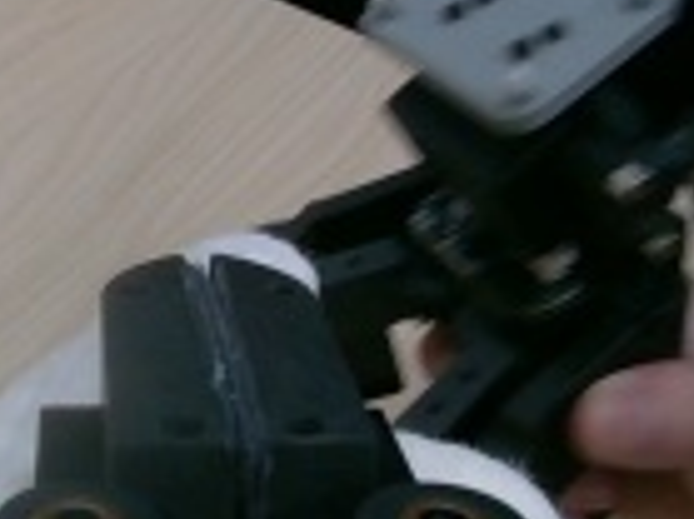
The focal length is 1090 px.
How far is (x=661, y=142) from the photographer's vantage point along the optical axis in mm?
233

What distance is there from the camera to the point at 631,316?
0.810 feet

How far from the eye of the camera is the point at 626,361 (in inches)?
9.75

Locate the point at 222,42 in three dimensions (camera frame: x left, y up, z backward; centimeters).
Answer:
(6.6, 11.4, -57.1)

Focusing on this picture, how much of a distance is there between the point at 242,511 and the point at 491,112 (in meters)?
0.156

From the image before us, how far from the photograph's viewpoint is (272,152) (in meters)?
0.506

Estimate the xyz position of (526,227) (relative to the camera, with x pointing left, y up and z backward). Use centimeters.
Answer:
(-3.5, 0.7, -23.8)

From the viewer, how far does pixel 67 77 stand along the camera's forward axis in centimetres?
50.8

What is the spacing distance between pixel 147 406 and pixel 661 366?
0.186m

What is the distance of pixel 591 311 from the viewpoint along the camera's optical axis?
0.811ft

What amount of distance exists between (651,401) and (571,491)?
0.174 ft

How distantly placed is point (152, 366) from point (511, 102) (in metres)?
0.148

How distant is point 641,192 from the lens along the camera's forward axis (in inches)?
8.96

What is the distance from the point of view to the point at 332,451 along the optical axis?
7.9 cm

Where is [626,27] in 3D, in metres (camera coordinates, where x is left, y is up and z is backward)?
(-0.052, 0.045, -0.227)

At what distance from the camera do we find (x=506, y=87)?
0.222m
